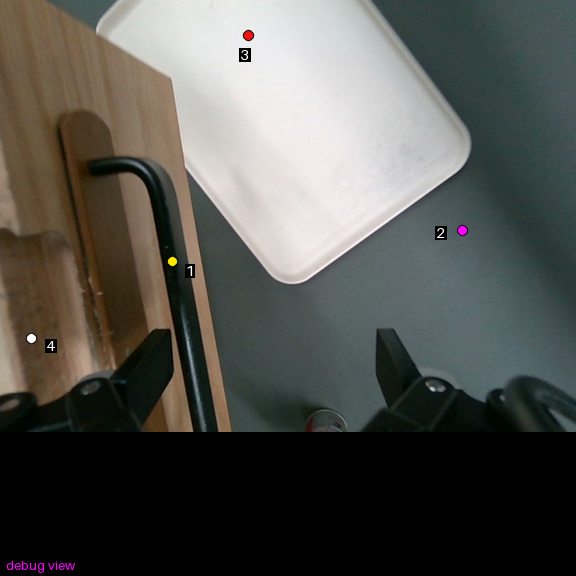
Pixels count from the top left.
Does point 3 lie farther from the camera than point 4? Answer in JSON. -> {"estimate": true}
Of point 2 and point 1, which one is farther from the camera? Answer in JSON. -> {"estimate": "point 2"}
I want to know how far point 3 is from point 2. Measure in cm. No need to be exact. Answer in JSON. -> {"estimate_cm": 32}
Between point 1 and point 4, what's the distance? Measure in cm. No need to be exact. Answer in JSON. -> {"estimate_cm": 5}
